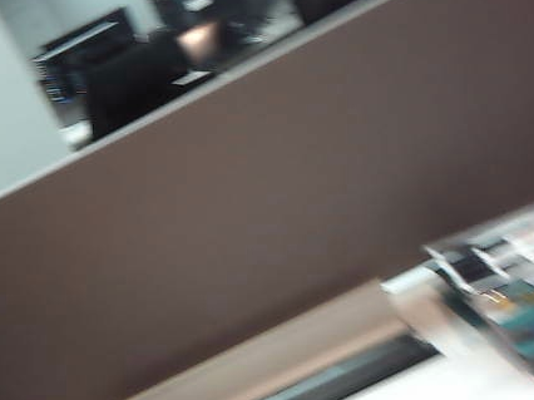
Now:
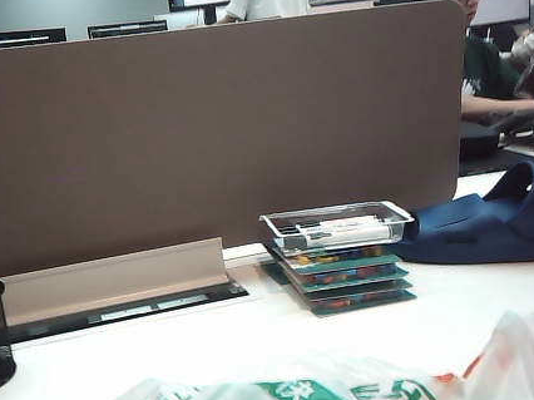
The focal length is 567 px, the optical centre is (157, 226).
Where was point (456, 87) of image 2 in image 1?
out of view
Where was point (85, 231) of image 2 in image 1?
[225, 313]
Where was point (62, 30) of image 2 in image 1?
[123, 10]
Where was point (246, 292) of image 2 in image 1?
[437, 351]
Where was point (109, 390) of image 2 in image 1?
out of view
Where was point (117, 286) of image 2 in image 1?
[277, 364]
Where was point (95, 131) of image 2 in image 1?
[205, 208]
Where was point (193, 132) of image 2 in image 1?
[316, 171]
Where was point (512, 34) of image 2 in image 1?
out of view
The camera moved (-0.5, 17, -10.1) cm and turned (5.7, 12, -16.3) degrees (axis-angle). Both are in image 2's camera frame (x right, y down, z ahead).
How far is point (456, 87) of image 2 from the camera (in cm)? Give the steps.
Same point in image 1: out of view, so can't triangulate
Depth by eye ≈ 87.7 cm
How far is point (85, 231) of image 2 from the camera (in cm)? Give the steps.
Same point in image 1: (225, 313)
Lens distortion: small
Without the rotation = (225, 313) rotated by (-5.7, -12, 16.3) degrees = (71, 370)
Disparity in y = 370 - 231 = 139 px
Pixels from centre = 370 - 226 = 144 px
Depth = (focal length × move down - pixels from centre × move ahead) / disparity = (567 × 17 - 144 × (-10.1)) / 139 = (9639 - (-1454.4)) / 139 = 11093.4 / 139 = 79.8 cm
